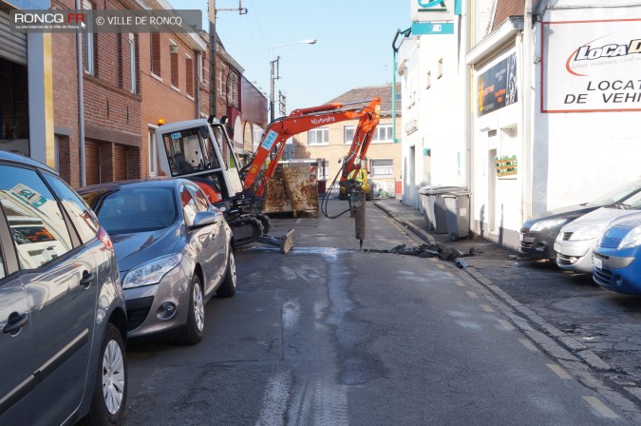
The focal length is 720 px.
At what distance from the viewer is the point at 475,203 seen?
1809cm

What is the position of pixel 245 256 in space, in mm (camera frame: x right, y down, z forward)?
(-1479, 852, 14156)

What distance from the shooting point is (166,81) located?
23047 millimetres

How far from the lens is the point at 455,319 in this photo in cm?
819

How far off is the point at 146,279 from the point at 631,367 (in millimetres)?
4274

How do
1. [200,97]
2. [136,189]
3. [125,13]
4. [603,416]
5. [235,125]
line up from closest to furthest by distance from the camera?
[603,416] → [136,189] → [125,13] → [200,97] → [235,125]

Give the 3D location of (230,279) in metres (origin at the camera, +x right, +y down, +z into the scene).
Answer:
(-1.16, 0.85, 9.23)

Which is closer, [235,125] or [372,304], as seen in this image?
[372,304]

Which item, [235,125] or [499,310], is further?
[235,125]

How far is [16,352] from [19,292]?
0.28 metres

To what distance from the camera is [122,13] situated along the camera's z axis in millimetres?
18547

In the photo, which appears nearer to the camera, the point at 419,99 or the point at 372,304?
the point at 372,304

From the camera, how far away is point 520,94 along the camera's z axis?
1414 cm

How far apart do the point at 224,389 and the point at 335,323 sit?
8.26ft

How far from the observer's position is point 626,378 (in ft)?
19.4

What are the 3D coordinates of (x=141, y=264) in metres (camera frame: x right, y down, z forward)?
(-1.56, 0.45, 6.29)

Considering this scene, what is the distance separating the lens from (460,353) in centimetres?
662

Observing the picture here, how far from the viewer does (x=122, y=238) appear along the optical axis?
6.83 meters

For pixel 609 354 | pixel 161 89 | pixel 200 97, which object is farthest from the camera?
pixel 200 97

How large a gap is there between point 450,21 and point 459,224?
18.7 feet

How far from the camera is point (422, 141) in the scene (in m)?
29.7

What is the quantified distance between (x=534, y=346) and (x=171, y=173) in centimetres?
1031

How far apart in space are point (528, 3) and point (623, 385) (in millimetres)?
9500
